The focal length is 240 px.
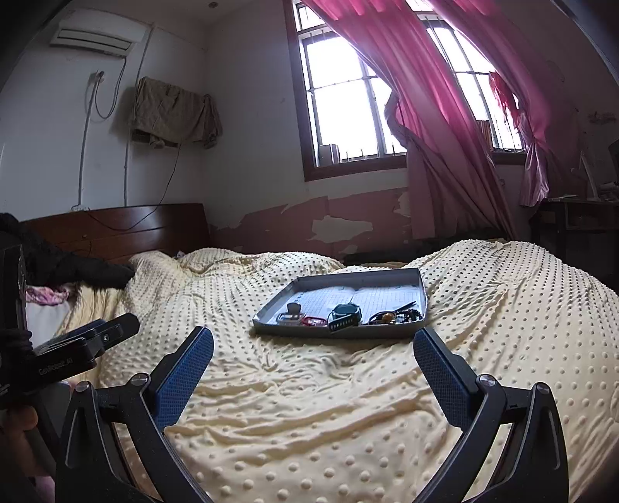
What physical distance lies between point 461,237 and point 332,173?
850mm

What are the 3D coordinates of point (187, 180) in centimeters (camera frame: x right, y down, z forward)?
(-94.5, -61.8, 157.8)

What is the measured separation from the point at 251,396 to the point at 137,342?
0.974 feet

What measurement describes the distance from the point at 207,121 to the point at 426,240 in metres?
1.82

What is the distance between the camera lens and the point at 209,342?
0.11 m

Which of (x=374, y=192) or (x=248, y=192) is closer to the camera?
(x=374, y=192)

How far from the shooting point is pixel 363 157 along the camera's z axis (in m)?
1.39

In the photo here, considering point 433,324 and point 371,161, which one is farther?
point 371,161

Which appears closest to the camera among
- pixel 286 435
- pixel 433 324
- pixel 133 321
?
pixel 133 321

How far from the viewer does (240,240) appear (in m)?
1.72

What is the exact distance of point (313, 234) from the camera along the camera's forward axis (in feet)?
4.95

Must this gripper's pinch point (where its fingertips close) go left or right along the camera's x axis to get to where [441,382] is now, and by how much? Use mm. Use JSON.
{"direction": "right", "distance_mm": 51}

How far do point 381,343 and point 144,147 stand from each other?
1.76 meters

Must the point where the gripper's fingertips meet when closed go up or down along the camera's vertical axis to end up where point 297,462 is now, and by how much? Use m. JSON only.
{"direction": "down", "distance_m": 0.141}

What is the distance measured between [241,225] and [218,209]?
0.27m

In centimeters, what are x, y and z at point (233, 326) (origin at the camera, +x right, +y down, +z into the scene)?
(-16.3, 13.9, 47.2)

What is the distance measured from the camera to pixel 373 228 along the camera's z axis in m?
1.36

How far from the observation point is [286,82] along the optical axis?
1363mm

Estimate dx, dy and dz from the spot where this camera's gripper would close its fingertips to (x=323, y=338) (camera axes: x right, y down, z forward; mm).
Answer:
(22, 105, 288)

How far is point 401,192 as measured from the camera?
1.26 metres

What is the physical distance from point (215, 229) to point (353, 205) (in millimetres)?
1091

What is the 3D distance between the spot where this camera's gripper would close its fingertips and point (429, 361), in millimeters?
66

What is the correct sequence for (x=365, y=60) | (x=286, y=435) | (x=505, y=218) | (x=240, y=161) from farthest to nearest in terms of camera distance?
(x=240, y=161) > (x=365, y=60) > (x=505, y=218) > (x=286, y=435)

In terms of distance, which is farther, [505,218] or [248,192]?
[248,192]

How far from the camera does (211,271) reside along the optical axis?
84.6 centimetres

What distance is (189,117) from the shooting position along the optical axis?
4.613ft

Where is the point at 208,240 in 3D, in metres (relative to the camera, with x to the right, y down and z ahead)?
(-0.797, -0.161, 1.741)
